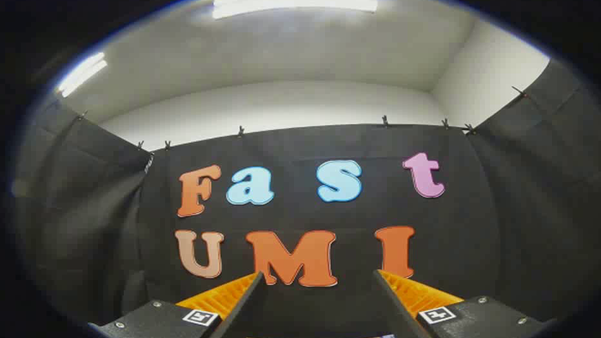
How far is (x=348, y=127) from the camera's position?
0.954 meters

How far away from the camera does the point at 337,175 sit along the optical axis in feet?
2.743

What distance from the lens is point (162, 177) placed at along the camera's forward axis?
3.404ft

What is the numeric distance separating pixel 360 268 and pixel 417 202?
0.374 m

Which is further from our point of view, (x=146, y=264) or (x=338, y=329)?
(x=146, y=264)

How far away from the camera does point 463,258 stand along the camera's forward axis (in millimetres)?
598

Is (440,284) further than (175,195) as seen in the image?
No

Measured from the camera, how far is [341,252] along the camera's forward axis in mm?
701

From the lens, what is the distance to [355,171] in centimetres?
83.5

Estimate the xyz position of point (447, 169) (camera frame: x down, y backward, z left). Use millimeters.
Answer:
(-21, -785, -650)

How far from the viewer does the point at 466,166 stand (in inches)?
30.67

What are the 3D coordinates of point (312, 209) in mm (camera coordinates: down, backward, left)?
(176, -791, -45)

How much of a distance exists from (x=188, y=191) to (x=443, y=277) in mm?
1228

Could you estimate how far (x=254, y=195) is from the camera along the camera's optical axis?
33.93 inches

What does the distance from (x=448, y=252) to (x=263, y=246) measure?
0.748 m

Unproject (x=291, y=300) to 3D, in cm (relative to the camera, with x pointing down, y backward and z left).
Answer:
(56.1, -65.2, 4.9)

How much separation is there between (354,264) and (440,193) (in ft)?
1.621

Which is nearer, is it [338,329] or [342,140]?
[338,329]

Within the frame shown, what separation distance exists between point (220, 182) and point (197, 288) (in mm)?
584

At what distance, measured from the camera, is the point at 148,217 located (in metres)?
0.927

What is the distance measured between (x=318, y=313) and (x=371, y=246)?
0.370 m
